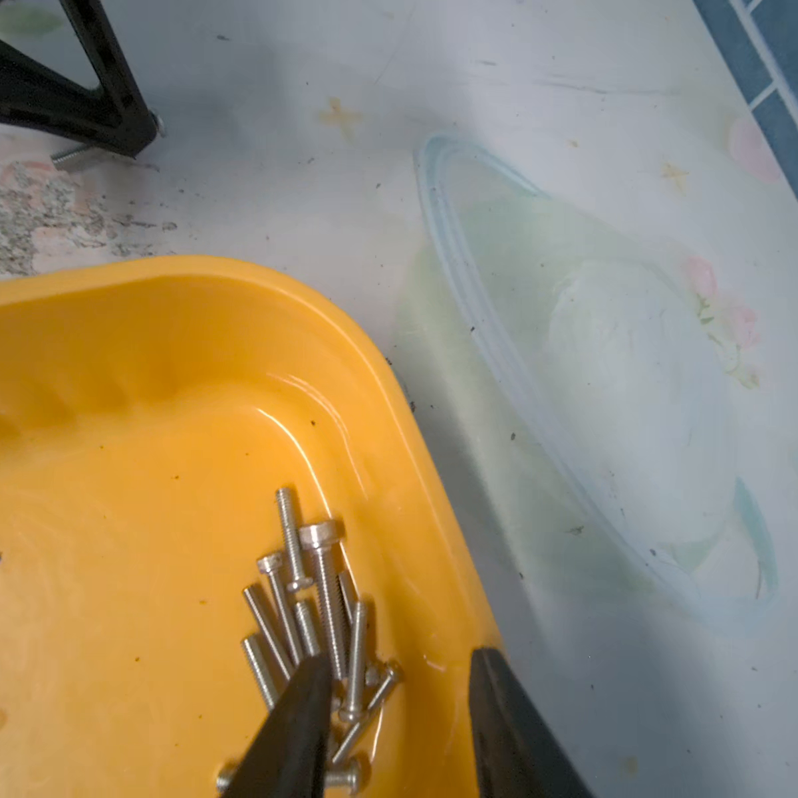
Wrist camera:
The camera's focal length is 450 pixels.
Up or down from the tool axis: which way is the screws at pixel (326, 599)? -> Move down.
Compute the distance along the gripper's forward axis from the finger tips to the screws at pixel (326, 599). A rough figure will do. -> 0.05 m or so.
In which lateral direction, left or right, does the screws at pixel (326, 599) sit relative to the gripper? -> Pretty sure it's left.
